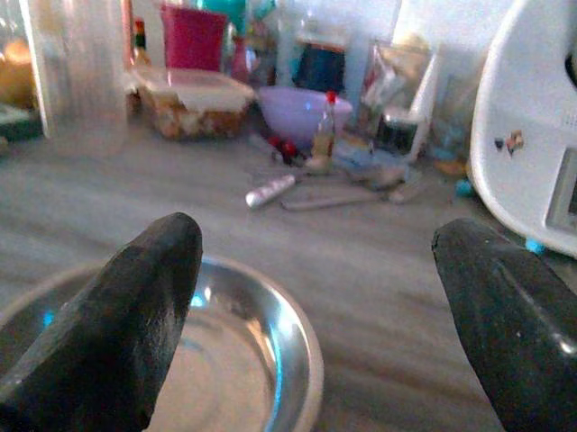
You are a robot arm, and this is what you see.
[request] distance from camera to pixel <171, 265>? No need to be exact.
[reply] 0.08 m
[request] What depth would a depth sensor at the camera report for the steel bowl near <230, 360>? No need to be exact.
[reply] 0.18 m
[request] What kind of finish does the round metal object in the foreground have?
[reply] It has a smooth, shiny finish with bright reflections.
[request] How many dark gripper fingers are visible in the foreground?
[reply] There are two dark gripper fingers visible in the foreground.
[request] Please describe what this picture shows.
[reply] The picture shows a shiny metal bowl between two dark gripper fingers on a greyish surface, with assorted containers, a small bottle and other household items blurred in the background.
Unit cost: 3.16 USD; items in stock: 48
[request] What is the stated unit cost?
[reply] The stated unit cost is 3.16 USD.
